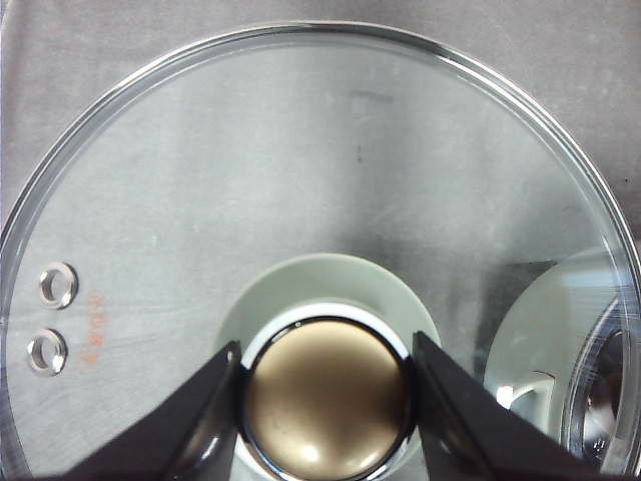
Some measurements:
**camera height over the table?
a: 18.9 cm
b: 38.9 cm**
b

